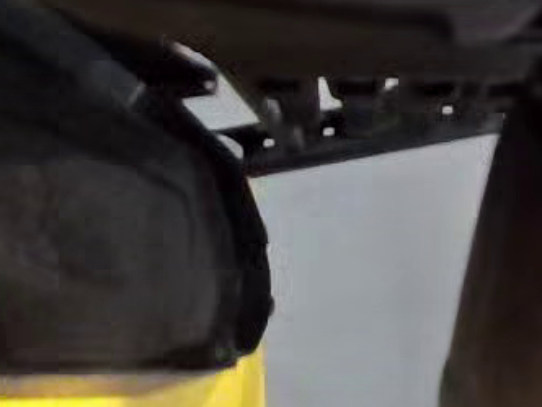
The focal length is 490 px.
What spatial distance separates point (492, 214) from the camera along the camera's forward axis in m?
0.060

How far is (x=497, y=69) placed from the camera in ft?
0.204

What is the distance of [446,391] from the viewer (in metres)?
0.069

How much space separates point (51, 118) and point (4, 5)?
1.46 inches

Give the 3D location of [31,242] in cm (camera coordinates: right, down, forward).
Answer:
(-7.4, 1.2, 18.4)

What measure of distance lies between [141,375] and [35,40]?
0.486ft

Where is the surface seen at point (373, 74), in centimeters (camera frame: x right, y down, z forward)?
(1.6, -2.1, 7.7)

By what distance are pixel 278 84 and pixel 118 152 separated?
12.7 cm

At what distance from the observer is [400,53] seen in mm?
63

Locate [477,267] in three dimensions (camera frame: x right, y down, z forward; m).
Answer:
(0.028, 0.009, 0.064)

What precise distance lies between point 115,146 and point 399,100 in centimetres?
12.8

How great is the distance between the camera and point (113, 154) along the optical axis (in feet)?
0.675

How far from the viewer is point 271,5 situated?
55mm

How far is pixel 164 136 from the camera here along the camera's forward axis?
0.227 metres

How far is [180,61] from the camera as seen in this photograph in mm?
219

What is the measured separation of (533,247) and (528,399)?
1.8 cm

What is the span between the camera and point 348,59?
68 mm
